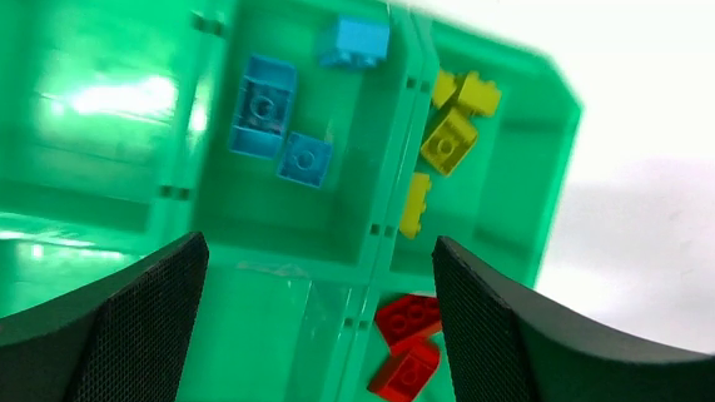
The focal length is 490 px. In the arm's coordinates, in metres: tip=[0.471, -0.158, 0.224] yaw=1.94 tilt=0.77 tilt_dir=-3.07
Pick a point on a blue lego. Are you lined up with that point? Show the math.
Blue lego: at (262, 112)
Where the gripper would land, going straight down: (252, 164)
Gap right in the image ~ 0.003 m
Gap up in the image ~ 0.038 m
Image right, in the arm's axes = (cos(yaw), sin(yaw)) = (cos(1.94), sin(1.94)) = (-0.361, 0.933)
Image up, in the arm's axes = (-sin(yaw), cos(yaw)) = (-0.933, -0.361)
Move = gap right * image right + gap up * image up = 0.003 * (-0.361, 0.933) + 0.038 * (-0.933, -0.361) = (-0.037, -0.011) m
Goal = tip + move = (0.471, -0.158) + (-0.037, -0.011) = (0.434, -0.169) m
Length of the move = sqrt((-0.037)**2 + (-0.011)**2) = 0.039 m
Lined up (within 0.02 m)? 0.039 >= 0.02, so no
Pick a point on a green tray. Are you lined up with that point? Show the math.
Green tray: at (98, 30)
Where the gripper would land, going straight down: (252, 164)
Gap right in the image ~ -0.096 m
Gap up in the image ~ 0.087 m
Image right, in the arm's axes = (cos(yaw), sin(yaw)) = (cos(1.94), sin(1.94)) = (-0.361, 0.933)
Image up, in the arm's axes = (-sin(yaw), cos(yaw)) = (-0.933, -0.361)
Move = gap right * image right + gap up * image up = -0.096 * (-0.361, 0.933) + 0.087 * (-0.933, -0.361) = (-0.047, -0.121) m
Goal = tip + move = (0.471, -0.158) + (-0.047, -0.121) = (0.424, -0.279) m
Length of the move = sqrt((-0.047)**2 + (-0.121)**2) = 0.130 m
Lined up (within 0.02 m)? 0.130 >= 0.02, so no
